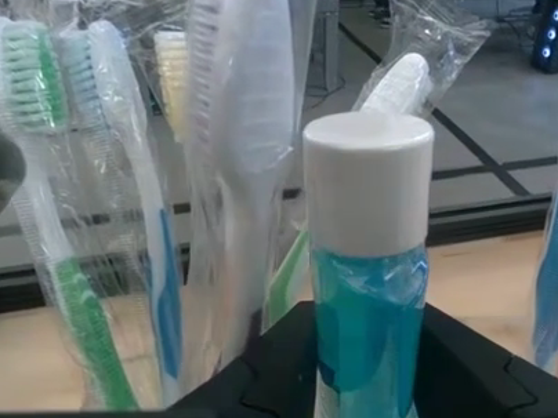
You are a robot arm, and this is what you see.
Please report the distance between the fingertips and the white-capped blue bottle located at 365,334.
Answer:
About 3.1 cm straight-line.
